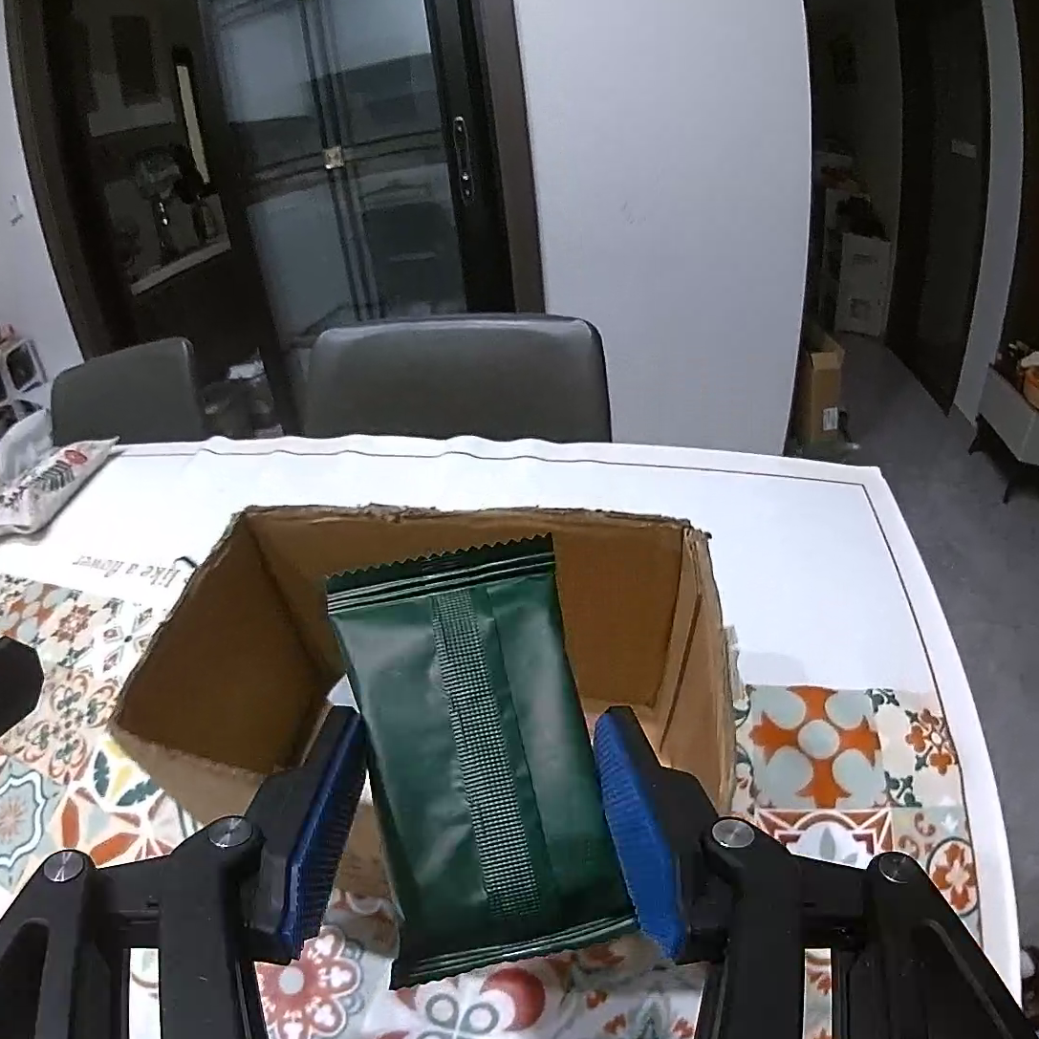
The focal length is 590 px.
1. Would the dark green snack packet near column 481, row 746 go between two walls 100 millimetres apart? (Y/N)
Y
